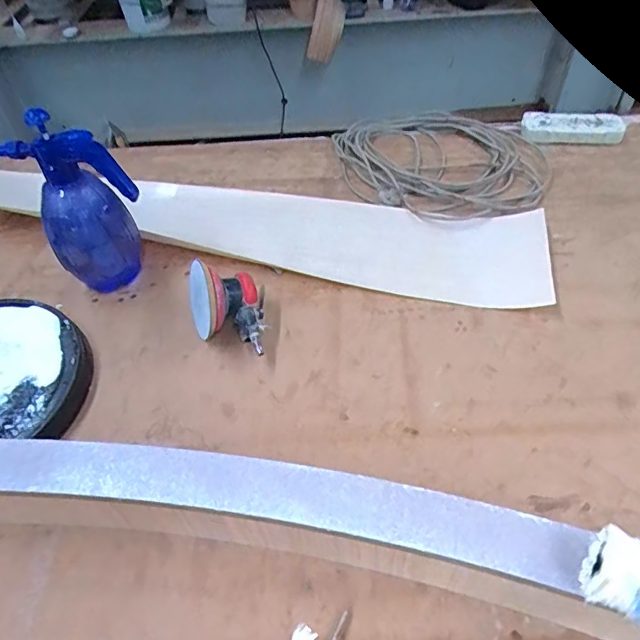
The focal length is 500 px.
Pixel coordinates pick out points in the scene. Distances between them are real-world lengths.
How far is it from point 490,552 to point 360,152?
0.81 meters

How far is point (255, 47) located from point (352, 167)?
1.45 meters

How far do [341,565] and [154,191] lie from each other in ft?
2.43

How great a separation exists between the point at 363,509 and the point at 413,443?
6.55 inches

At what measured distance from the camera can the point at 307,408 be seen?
26.65 inches

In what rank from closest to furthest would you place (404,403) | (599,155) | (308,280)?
(404,403)
(308,280)
(599,155)

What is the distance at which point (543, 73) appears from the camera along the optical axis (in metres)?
2.26

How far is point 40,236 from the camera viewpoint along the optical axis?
37.78 inches

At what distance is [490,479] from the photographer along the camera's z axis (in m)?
0.60

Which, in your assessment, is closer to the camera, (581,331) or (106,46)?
(581,331)

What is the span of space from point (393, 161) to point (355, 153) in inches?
3.19

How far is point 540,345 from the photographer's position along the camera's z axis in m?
0.72

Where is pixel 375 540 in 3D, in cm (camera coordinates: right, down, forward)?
(5.3, 21.0, 47.4)

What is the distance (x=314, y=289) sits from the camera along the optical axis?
824 millimetres

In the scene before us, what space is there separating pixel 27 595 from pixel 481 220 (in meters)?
0.85

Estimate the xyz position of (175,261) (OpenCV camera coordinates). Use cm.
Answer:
(-25.3, -10.2, 87.0)

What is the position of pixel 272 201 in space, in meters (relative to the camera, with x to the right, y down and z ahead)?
(-0.092, -0.231, 0.968)

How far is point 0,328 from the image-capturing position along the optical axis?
760 mm

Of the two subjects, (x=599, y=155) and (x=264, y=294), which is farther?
(x=599, y=155)

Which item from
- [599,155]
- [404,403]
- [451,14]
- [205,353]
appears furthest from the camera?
[451,14]

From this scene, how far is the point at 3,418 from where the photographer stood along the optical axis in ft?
2.18

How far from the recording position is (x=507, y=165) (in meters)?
0.99

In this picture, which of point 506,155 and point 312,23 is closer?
point 506,155
